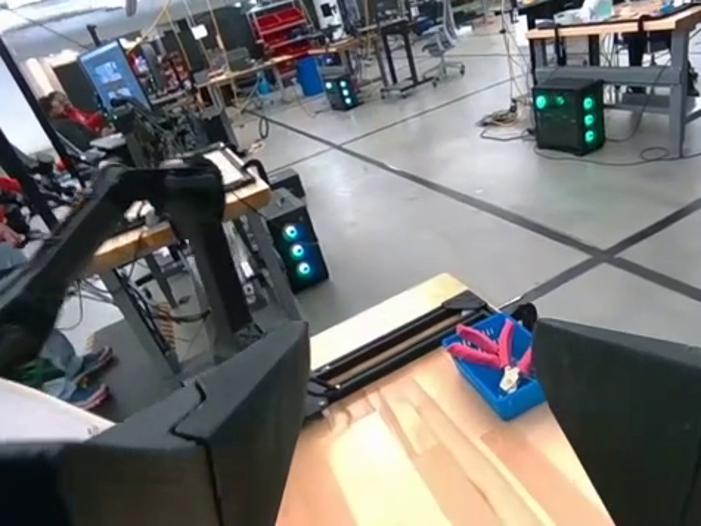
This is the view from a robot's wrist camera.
Operator: Estimate, in the real 3D scene, the distance from point (400, 302) to point (136, 170).
Robot: 0.53 m
Operator: Find the real distance, not the image one, between point (539, 62) and point (560, 277).
Robot: 2.10 m
Operator: Compute the depth difference, point (539, 62) minus point (400, 302).
Robot: 2.62 m
